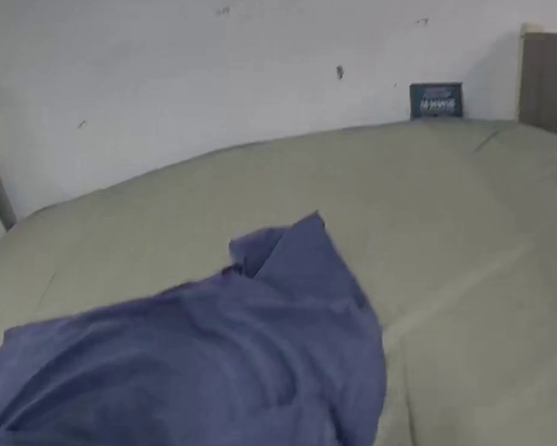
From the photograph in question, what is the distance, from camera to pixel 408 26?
3.116 feet

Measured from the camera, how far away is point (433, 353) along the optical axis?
25.9 centimetres

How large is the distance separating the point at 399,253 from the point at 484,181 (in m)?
0.26

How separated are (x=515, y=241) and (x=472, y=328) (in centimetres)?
16.3

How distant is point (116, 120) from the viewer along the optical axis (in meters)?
1.22

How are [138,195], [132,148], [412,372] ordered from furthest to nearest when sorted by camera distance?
1. [132,148]
2. [138,195]
3. [412,372]

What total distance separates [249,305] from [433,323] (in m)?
0.18

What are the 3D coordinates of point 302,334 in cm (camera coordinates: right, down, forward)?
(2.0, 10.0, 30.0)

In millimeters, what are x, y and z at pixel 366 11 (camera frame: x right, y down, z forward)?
(216, -680, 953)

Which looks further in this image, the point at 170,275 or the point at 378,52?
the point at 378,52

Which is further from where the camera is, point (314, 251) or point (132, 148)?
point (132, 148)

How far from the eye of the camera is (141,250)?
0.60 metres

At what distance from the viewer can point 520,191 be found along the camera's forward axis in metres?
0.45

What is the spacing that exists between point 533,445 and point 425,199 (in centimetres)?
39.8

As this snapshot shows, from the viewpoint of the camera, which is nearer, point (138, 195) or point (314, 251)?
point (314, 251)

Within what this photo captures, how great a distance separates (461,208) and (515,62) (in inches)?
33.59

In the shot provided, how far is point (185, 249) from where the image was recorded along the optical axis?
21.58 inches

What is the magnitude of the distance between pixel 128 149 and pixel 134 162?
0.184 ft

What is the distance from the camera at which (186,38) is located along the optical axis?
1066 mm

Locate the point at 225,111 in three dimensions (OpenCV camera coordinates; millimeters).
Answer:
(-194, -380, 1159)

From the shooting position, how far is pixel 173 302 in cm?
38.8

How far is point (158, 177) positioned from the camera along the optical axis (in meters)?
1.09

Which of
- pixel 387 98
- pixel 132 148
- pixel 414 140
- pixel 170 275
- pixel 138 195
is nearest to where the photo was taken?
pixel 170 275
